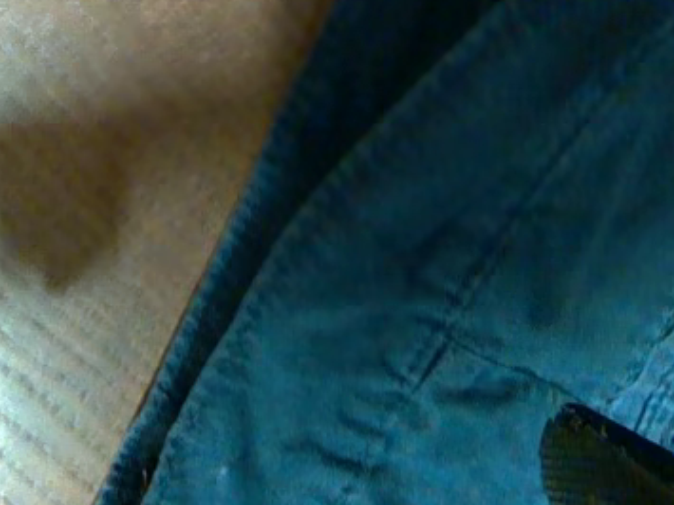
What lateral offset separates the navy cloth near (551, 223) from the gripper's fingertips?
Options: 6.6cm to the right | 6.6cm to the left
6.6cm to the right
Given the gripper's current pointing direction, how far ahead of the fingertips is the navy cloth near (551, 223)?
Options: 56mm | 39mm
56mm
